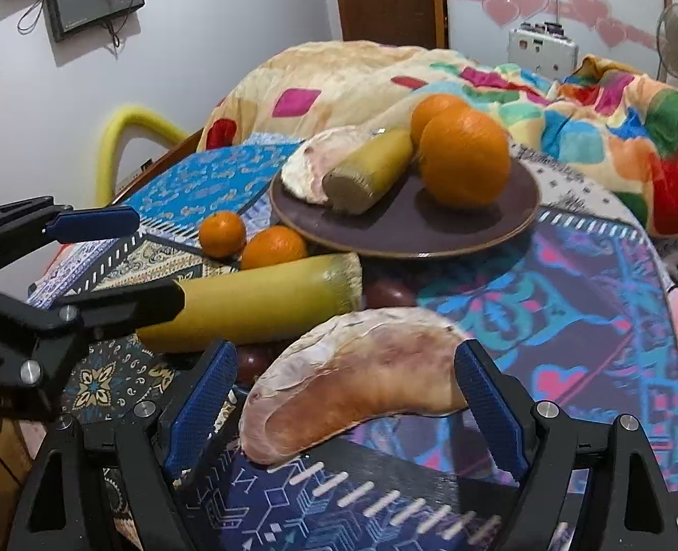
(1) Next, the distance between pixel (311, 260) and the dark plate near (456, 230). Measure in mm.
Solution: around 95 millimeters
(2) What is the Euclidean distance between pixel (144, 220) and pixel (360, 96), in mm?
Solution: around 418 millimeters
(3) Which is further off, pixel (435, 366) or pixel (352, 185)?
Solution: pixel (352, 185)
(4) Estimate the camera's range to the dark plate near (456, 230). Measure in mm.
Solution: around 181 millimeters
